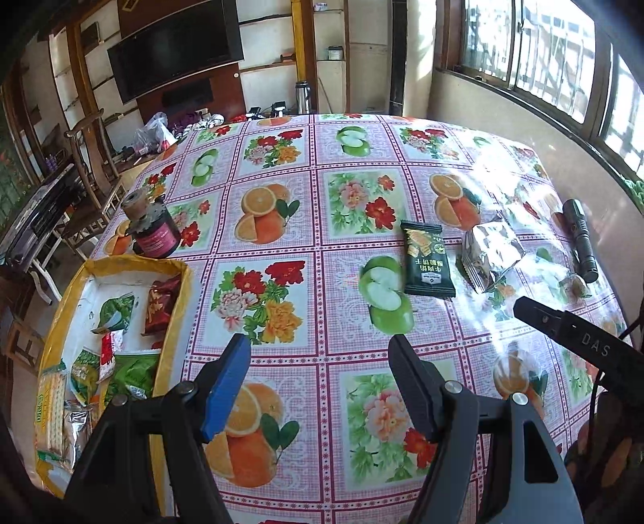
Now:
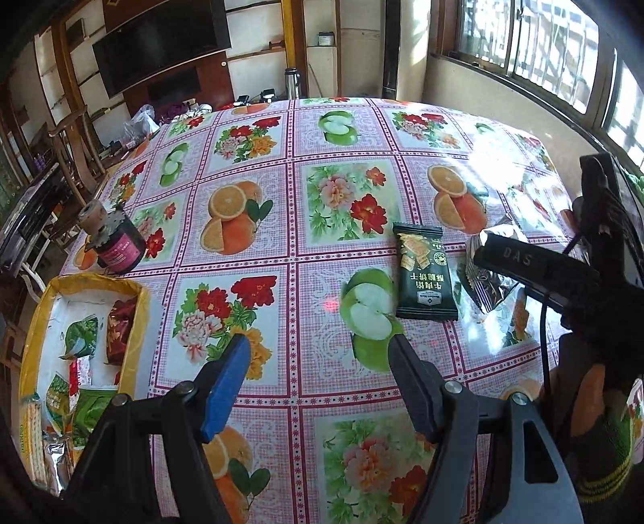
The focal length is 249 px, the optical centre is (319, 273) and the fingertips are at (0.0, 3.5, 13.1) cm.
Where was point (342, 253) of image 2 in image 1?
[359, 244]
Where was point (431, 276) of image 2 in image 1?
[433, 261]
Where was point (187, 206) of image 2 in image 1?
[221, 204]
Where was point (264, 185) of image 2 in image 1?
[291, 187]
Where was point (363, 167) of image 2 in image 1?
[375, 174]
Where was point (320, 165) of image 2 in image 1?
[339, 173]
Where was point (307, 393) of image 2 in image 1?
[332, 352]
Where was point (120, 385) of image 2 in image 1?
[164, 348]
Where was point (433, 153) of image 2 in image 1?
[435, 163]
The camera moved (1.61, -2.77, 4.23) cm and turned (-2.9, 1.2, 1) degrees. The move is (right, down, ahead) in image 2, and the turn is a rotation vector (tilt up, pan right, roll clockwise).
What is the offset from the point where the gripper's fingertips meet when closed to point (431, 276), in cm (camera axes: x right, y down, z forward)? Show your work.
Same point in image 1: (433, 261)
Lens distortion: small
Corrected for the turn = (433, 261) rotated by (2.9, -1.2, -1) degrees = (427, 247)
Disparity in y = 247 − 276 = -29 px
Pixels from centre = 247 − 273 = -26 px
Depth = (focal length × move down − pixels from centre × move ahead) / disparity = (249 × (-2.77) − (-26) × 4.23) / (-29) = (-689.73 − (-109.98)) / (-29) = -579.75 / (-29) = 20.0 cm
Right of the camera ≈ 9.7 cm
Down from the camera ≈ 0.3 cm
Offset = (right, down, depth) − fingertips = (9.7, 0.3, 20.0) − (0.0, 3.5, 13.1) = (9.7, -3.2, 6.9) cm
Between the fingers? no
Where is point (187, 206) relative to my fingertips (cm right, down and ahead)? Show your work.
Same point in image 1: (221, 204)
Lens distortion: too large to triangulate
Estimated depth ≈ 25.7 cm
Right of the camera ≈ -15.6 cm
Down from the camera ≈ -7.8 cm
Offset = (right, down, depth) − fingertips = (-15.6, -7.8, 25.7) − (0.0, 3.5, 13.1) = (-15.6, -11.3, 12.6) cm
Between the fingers? no
